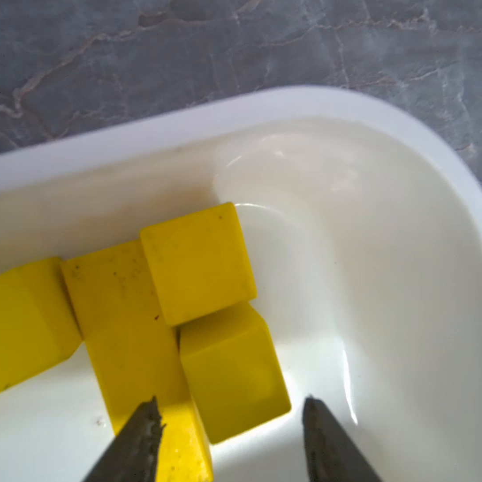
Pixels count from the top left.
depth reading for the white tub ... 13.3 cm
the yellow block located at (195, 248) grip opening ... 3.1 cm
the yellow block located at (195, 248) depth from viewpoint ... 9.5 cm
